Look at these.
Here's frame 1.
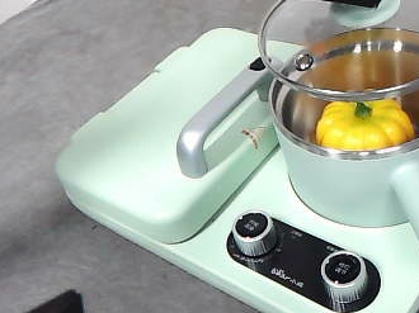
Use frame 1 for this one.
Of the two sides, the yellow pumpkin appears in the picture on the right.
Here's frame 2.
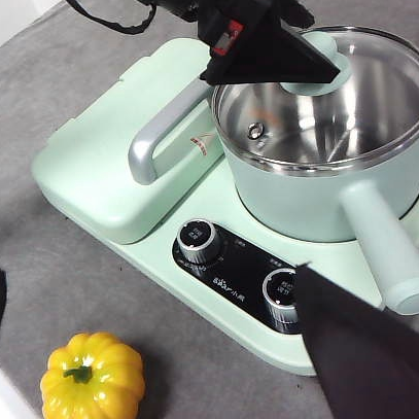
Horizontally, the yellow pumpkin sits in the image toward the left.
